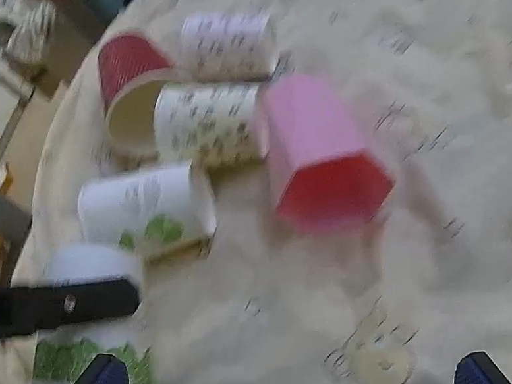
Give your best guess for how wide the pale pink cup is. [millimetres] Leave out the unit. 58
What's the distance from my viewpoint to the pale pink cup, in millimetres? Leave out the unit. 212
